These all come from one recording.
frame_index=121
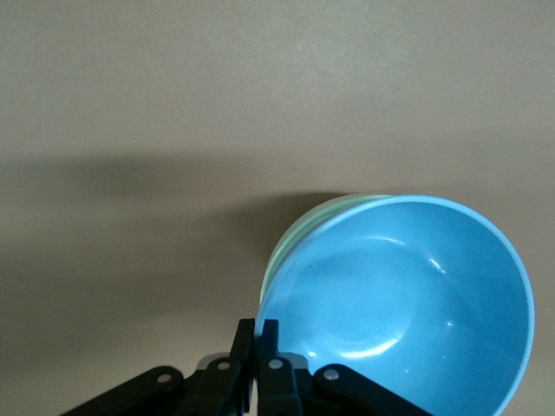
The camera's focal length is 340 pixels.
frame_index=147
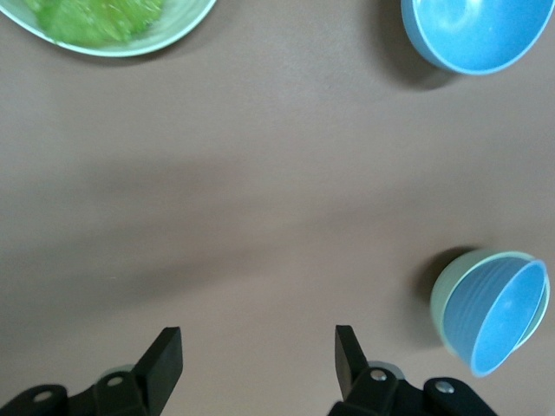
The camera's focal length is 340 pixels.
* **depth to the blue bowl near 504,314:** 14.8 inches
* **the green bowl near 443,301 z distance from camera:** 13.7 inches
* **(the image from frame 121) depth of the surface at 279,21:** 8.1 inches
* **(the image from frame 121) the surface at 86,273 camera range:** 9.3 inches
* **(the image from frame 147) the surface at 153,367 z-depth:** 4.7 inches
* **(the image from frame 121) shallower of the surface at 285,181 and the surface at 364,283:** the surface at 364,283
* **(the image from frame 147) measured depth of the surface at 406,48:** 12.8 inches
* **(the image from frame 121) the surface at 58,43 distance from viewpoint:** 7.5 inches
